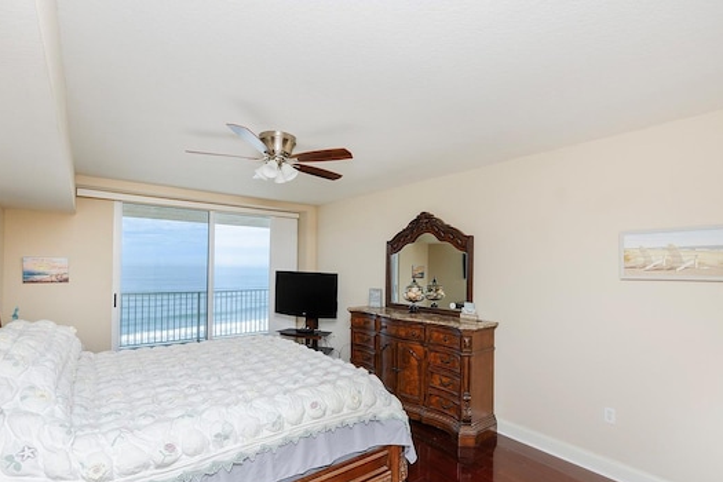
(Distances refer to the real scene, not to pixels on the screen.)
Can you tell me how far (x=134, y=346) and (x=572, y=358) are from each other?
17.5 ft

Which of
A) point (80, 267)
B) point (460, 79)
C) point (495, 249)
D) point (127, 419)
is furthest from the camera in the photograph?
point (80, 267)

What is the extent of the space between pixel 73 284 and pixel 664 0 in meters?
5.34

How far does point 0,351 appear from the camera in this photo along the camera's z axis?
167 centimetres

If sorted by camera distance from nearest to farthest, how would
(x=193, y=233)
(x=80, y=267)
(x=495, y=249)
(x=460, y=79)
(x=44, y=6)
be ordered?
(x=44, y=6), (x=460, y=79), (x=495, y=249), (x=80, y=267), (x=193, y=233)

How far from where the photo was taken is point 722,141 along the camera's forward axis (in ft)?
7.52

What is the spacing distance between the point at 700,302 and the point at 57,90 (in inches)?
148

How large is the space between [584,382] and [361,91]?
9.00 feet

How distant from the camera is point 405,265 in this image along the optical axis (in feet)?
14.0

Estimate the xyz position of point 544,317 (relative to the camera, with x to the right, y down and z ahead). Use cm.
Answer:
(160, 67, 309)

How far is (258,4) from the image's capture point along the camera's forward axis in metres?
1.43

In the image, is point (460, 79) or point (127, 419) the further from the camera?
point (460, 79)

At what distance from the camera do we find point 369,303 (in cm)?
469

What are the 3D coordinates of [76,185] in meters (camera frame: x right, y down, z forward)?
(-3.09, -0.59, 3.99)

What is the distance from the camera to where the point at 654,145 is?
8.38 feet

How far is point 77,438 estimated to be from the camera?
56.0 inches

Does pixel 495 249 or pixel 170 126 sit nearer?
pixel 170 126

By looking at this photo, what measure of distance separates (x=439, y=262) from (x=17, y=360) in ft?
11.0

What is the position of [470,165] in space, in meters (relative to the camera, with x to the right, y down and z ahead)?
(1.08, -0.73, 3.60)

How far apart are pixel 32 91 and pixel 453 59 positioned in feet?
5.81

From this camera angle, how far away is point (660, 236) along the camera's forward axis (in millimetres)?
2498

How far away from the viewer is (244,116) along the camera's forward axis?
95.3 inches

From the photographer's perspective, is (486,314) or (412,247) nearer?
(486,314)
